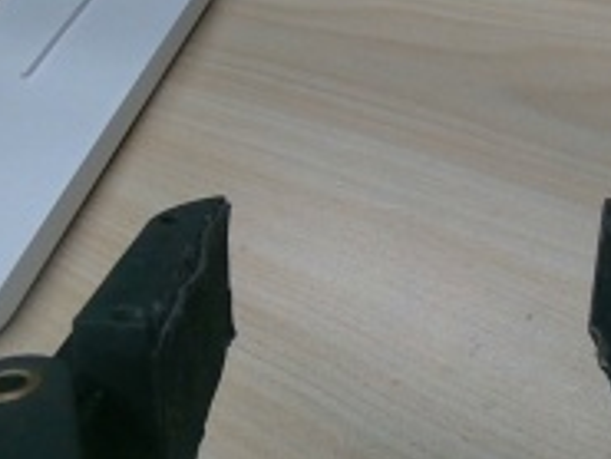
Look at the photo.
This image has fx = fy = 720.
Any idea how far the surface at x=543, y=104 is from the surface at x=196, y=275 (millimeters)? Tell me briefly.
~140 millimeters

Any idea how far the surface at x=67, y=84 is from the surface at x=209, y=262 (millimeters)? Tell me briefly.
~156 millimeters

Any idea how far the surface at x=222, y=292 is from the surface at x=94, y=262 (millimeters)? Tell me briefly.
~105 millimeters

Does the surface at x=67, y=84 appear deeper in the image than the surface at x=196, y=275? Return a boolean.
true

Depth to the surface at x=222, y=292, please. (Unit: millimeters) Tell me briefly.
95 millimeters from the camera.

